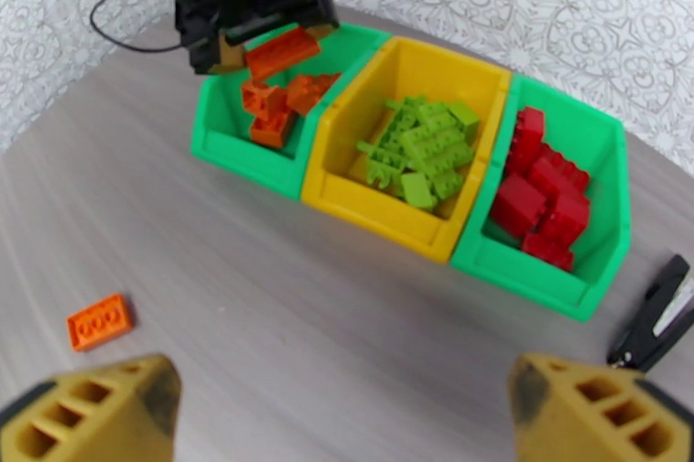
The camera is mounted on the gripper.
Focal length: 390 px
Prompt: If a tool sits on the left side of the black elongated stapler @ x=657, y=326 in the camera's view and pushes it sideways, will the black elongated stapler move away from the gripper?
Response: yes

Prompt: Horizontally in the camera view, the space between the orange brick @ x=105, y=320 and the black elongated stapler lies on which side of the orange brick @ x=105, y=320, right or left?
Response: right

